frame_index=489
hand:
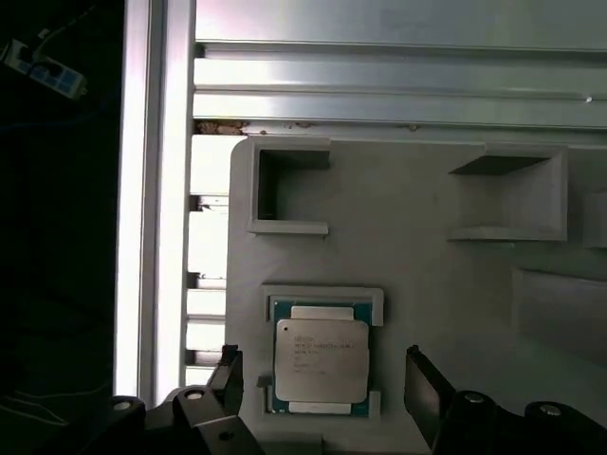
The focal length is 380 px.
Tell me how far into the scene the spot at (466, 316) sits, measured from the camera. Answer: 18 cm
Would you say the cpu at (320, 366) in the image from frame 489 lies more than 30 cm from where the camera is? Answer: no
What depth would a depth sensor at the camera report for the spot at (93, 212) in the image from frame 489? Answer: 102 cm
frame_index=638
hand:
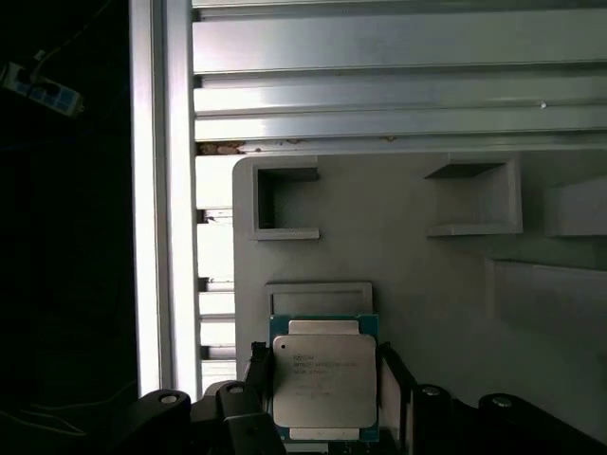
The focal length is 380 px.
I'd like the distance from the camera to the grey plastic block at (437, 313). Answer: 21 cm
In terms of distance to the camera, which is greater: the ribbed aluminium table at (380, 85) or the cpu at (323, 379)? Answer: the ribbed aluminium table
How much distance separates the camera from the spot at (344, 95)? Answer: 22 cm
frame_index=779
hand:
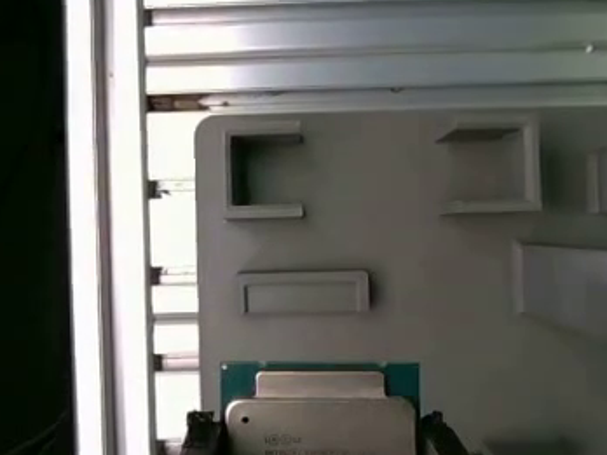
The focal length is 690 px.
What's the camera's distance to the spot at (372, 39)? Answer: 32 cm
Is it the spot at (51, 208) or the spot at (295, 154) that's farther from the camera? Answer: the spot at (51, 208)
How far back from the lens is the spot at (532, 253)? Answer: 29 cm
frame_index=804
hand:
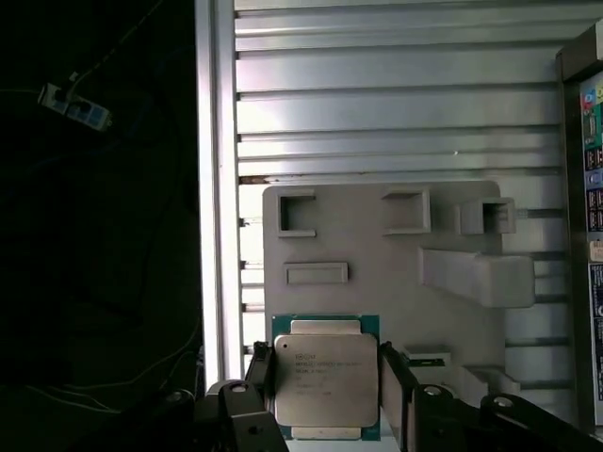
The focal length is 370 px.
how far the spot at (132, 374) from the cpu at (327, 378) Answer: 123 cm
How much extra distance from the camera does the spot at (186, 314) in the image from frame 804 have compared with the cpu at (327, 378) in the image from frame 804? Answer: 103 cm
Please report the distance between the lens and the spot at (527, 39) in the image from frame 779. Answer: 32 cm
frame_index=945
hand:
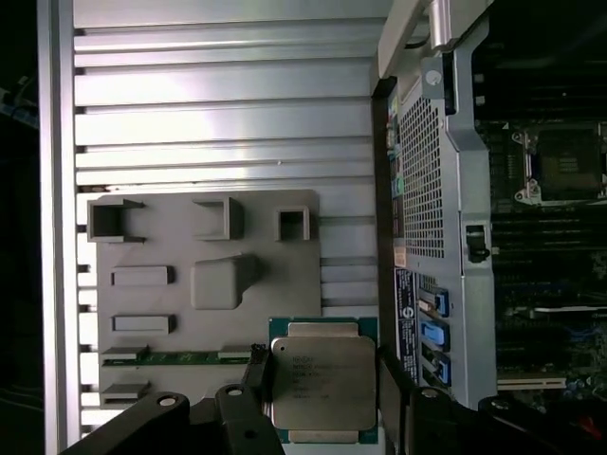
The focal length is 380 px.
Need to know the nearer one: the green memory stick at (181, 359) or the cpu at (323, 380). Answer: the cpu
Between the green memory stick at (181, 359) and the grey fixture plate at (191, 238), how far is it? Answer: 11 cm
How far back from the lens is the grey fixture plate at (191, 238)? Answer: 36 cm
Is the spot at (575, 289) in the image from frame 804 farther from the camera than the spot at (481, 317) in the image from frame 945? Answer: yes
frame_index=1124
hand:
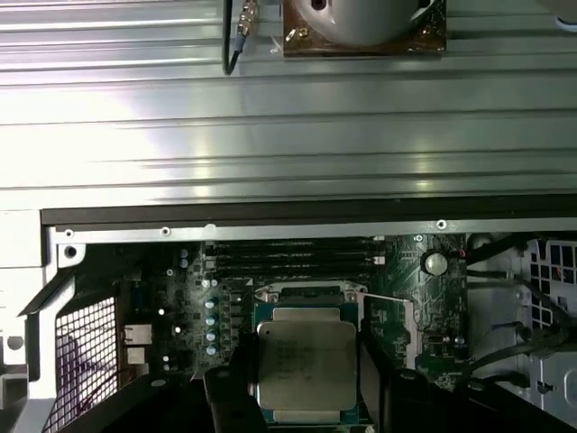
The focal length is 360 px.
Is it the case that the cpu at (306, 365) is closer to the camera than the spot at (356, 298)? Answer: yes
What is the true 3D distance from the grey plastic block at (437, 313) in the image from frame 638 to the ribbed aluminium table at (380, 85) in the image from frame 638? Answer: 14 cm
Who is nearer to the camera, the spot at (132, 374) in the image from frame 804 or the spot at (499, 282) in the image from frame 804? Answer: the spot at (499, 282) in the image from frame 804
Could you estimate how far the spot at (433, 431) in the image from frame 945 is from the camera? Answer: 9 cm
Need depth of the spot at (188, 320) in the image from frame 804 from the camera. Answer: 118 cm
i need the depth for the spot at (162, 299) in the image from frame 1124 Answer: 33 cm
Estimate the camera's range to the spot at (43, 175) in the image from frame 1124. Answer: 35 cm
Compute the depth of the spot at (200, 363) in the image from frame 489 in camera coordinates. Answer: 19 cm
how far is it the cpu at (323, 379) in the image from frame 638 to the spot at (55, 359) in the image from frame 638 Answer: 118 cm
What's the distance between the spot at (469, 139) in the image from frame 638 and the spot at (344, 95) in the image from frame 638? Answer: 8 cm
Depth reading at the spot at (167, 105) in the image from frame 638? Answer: 22 cm
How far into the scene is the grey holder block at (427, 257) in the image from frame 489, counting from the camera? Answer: 18 cm
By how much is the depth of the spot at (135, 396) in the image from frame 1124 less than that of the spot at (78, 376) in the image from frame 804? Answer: 110 cm
